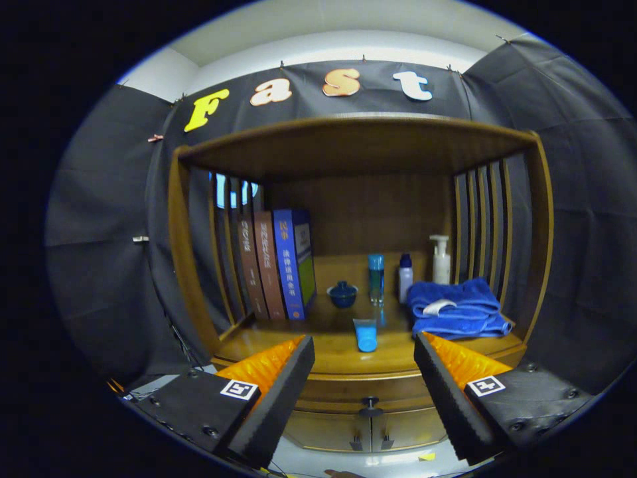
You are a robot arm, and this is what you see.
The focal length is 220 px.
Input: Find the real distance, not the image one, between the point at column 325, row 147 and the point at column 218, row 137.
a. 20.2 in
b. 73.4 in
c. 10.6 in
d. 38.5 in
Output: d
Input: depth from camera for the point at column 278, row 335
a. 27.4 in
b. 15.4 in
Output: b
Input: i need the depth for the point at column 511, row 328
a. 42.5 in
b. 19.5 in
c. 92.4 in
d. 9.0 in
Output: d
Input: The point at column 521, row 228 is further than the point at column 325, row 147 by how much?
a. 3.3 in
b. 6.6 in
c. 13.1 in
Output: c
